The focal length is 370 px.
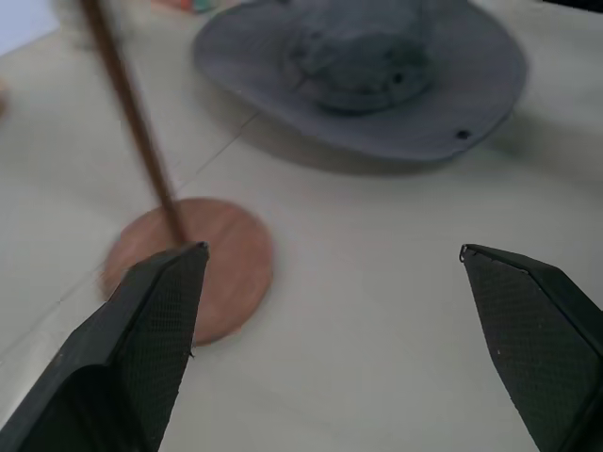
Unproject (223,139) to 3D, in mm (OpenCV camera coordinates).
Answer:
(-87, -98, 414)

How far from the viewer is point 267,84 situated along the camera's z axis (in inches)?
16.31

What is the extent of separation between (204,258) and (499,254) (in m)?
0.073

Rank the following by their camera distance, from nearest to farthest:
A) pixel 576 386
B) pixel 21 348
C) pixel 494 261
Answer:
1. pixel 576 386
2. pixel 494 261
3. pixel 21 348

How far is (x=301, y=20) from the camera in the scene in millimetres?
400

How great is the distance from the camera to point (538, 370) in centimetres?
7.1

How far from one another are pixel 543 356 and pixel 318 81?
0.393 m

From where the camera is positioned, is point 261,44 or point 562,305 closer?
point 562,305

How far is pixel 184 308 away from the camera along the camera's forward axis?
3.30 inches

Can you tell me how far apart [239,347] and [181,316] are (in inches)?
8.23

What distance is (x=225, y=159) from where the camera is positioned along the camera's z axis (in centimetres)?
39.5

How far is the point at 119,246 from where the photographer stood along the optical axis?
0.317 meters

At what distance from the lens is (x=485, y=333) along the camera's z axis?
9.2 cm

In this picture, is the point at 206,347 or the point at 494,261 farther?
the point at 206,347

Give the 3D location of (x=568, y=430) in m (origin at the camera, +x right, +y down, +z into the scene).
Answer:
(0.045, 0.034, 0.062)

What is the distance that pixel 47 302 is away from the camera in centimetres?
29.5

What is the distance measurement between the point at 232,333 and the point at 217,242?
0.268 ft

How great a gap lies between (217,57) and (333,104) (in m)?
0.144

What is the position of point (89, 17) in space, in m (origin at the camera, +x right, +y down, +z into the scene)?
(-0.095, -0.095, 0.165)

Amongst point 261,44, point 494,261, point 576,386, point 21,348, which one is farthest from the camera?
point 261,44

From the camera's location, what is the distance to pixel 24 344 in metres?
0.276

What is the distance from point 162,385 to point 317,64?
0.392m

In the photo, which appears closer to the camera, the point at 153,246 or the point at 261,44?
the point at 153,246
